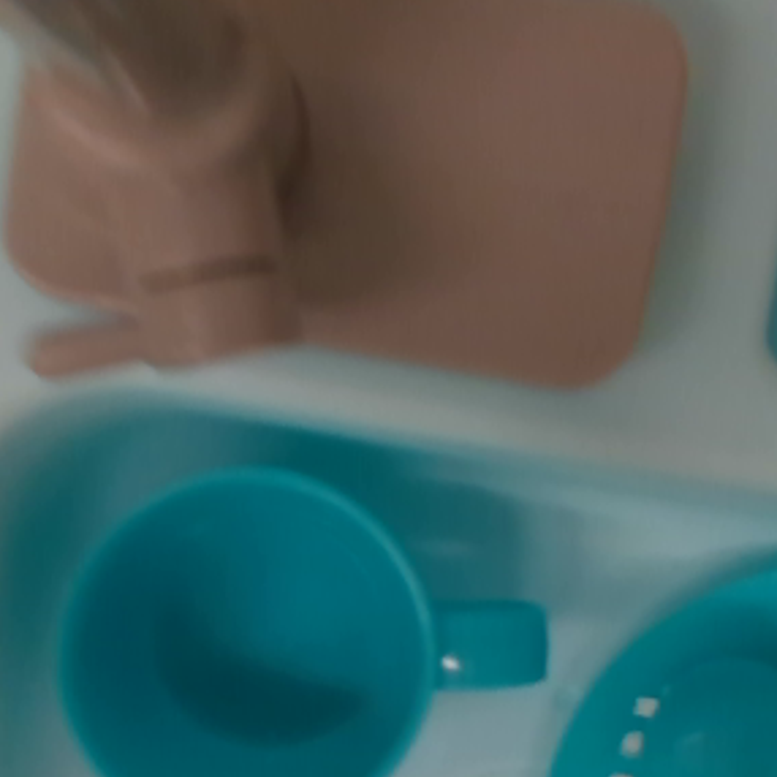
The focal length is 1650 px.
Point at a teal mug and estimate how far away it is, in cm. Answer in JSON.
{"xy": [254, 656], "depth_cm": 29.4}
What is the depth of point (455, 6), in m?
0.211
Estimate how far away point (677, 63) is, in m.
0.212
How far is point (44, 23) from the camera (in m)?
0.141
